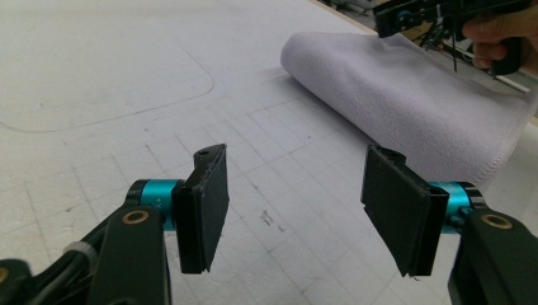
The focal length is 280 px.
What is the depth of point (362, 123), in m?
0.220
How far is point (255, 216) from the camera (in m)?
0.150
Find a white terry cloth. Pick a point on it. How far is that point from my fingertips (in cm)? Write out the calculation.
Where the fingertips would meet: pixel (292, 170), depth: about 11.4 cm
White terry cloth: pixel (426, 112), depth: about 18.9 cm
Ahead = object depth - fingertip depth = 18.9 - 11.4 = 7.5 cm
Right of the fingertips: about 9.9 cm
Down from the fingertips: about -3.5 cm
Straight-line distance = sqrt(ahead^2 + right^2 + down^2) = sqrt(7.5^2 + 9.9^2 + (-3.5)^2) = 12.9 cm
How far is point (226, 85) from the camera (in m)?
0.238
